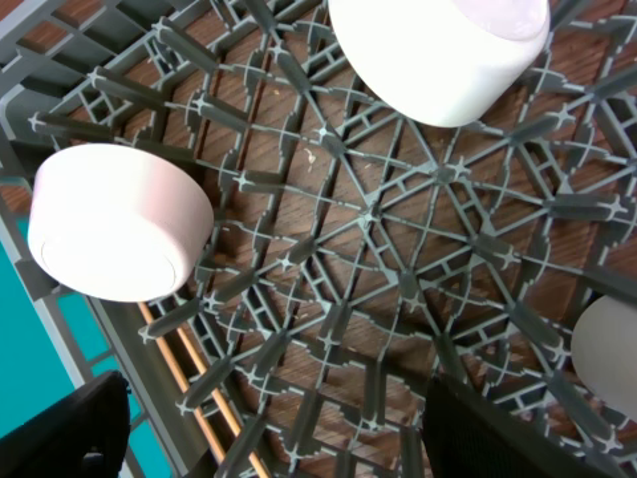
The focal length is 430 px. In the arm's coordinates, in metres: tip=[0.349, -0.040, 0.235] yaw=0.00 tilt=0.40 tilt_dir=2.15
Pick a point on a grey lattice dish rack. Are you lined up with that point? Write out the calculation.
Grey lattice dish rack: pixel (356, 292)
Where the gripper would land: (347, 255)
Gap right in the picture ≈ 0.007 m
Gap up in the picture ≈ -0.028 m
Picture right, in the arm's axes = (cos(yaw), sin(yaw)) = (cos(0.00), sin(0.00)) = (1.000, 0.000)
Picture up, in the arm's axes = (-sin(yaw), cos(yaw)) = (0.000, 1.000)
Move = gap right * picture right + gap up * picture up = 0.007 * (1.000, 0.000) + (-0.028) * (0.000, 1.000) = (0.007, -0.028) m
Goal = tip + move = (0.349, -0.040) + (0.007, -0.028) = (0.356, -0.068) m
Length of the move = sqrt(0.007^2 + (-0.028)^2) = 0.029 m
Lined up (within 0.02 m)? 0.029 >= 0.02, so no
